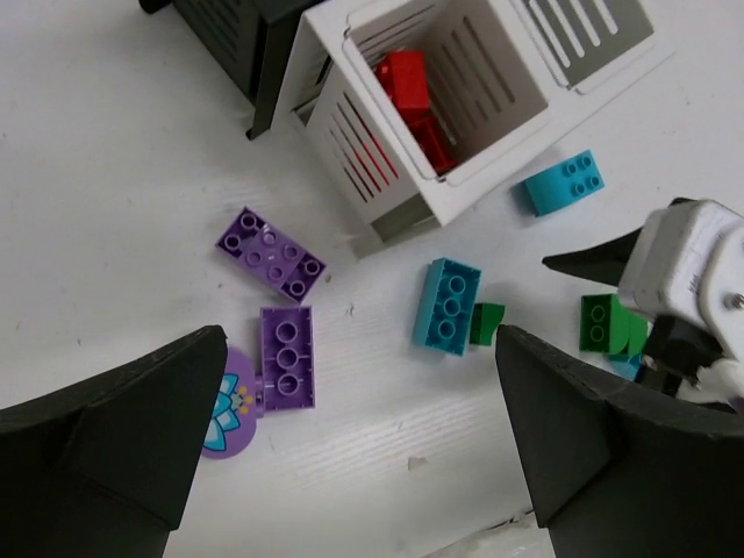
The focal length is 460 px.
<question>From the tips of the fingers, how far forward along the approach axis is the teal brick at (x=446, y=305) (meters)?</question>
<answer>About 0.114 meters.</answer>
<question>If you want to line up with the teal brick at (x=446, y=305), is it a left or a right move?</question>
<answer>Right.</answer>
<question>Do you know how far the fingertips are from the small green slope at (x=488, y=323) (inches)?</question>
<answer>About 8.1 inches.</answer>
